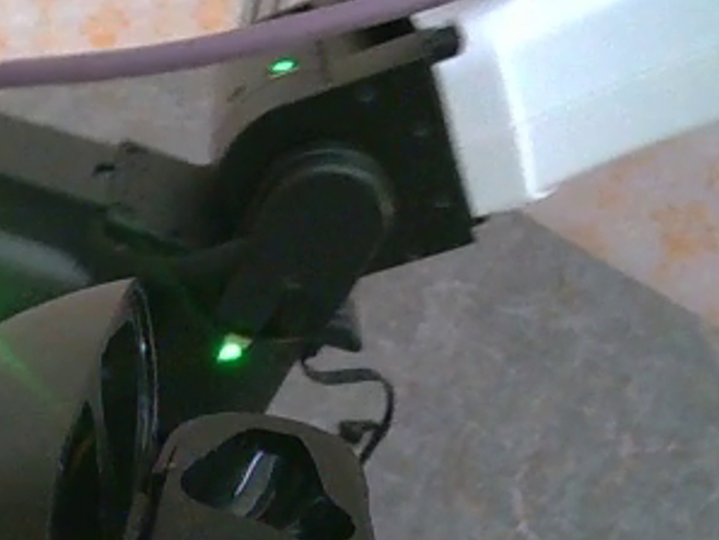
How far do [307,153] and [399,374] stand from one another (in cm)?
39.9

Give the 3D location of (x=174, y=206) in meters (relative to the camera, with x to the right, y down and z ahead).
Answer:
(-0.054, -0.019, 0.274)

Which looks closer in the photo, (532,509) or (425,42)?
(425,42)

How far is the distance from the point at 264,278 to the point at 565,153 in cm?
8.5

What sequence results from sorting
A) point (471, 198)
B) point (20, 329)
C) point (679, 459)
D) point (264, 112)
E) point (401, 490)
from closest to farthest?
point (20, 329) < point (264, 112) < point (471, 198) < point (401, 490) < point (679, 459)

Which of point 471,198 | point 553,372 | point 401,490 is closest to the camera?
point 471,198

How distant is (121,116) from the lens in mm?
819

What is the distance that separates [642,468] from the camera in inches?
24.34

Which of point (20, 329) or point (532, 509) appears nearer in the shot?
point (20, 329)

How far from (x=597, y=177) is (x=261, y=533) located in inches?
32.88

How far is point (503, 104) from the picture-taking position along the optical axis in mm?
247

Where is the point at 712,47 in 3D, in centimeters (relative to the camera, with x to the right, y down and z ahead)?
(8.6, -5.5, 25.3)

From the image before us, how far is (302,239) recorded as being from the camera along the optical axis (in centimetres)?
24.3

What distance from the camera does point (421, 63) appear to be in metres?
0.236

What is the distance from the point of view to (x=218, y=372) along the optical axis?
0.285 metres

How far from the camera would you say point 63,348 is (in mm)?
71

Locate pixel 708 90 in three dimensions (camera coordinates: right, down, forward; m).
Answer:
(0.087, -0.045, 0.259)

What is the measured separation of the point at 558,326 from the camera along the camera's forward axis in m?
0.729

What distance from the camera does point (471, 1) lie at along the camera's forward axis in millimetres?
260

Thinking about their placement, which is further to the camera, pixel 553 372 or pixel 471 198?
pixel 553 372

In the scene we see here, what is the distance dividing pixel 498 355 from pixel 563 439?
0.082 m

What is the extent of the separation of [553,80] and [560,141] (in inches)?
0.66

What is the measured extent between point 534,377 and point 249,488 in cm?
58.8
